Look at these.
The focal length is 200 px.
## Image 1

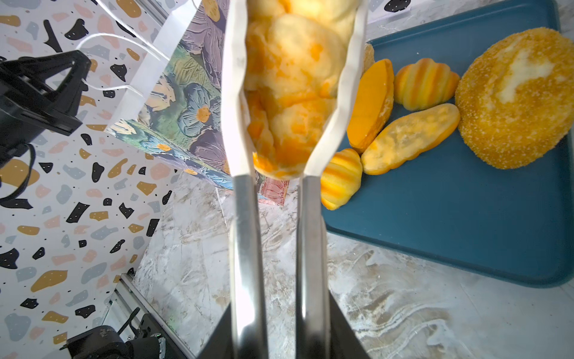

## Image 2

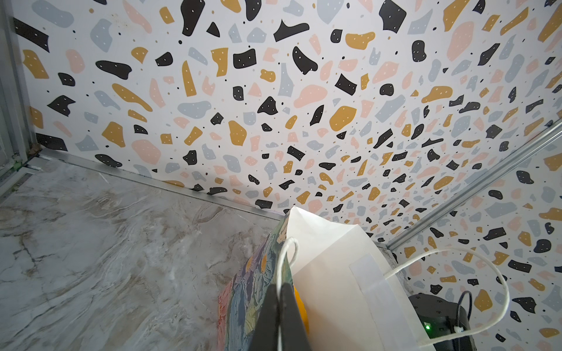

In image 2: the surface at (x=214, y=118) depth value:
42.3cm
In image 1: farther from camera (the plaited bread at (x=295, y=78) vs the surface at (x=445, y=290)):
the surface at (x=445, y=290)
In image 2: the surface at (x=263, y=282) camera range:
20.8cm
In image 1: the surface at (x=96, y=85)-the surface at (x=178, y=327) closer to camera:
the surface at (x=178, y=327)
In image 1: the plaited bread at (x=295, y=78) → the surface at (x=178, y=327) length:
52.3cm
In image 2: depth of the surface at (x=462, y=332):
24.1cm
